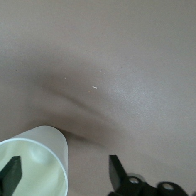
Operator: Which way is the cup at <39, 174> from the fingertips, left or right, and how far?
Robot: That's 3 cm left.
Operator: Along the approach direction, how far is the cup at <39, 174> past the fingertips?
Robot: Approximately 3 cm.
